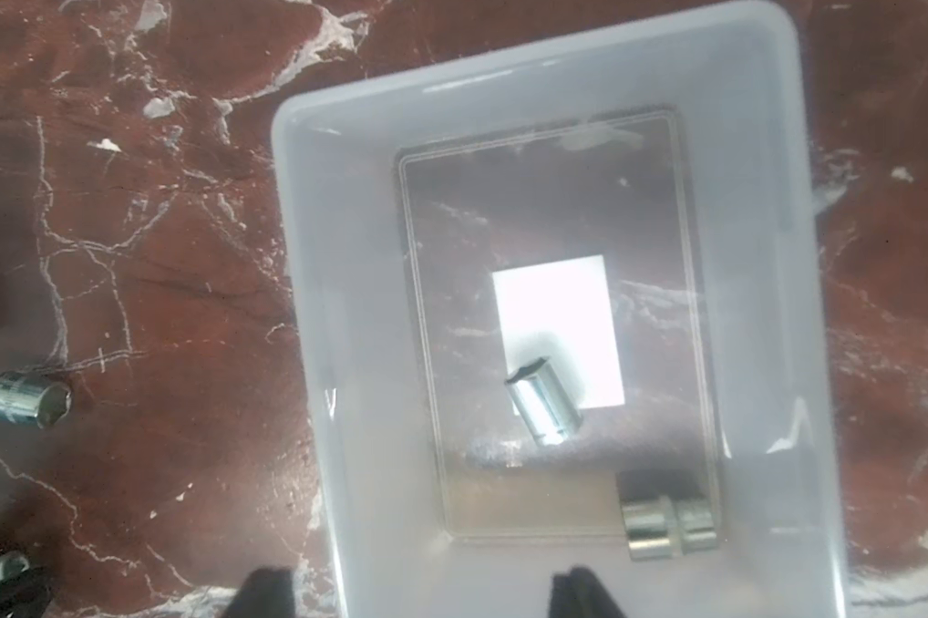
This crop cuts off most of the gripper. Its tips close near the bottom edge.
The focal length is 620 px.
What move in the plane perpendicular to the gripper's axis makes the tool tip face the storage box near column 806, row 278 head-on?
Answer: 75 mm to the right, then 29 mm up
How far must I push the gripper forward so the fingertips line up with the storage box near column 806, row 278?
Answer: 43 mm
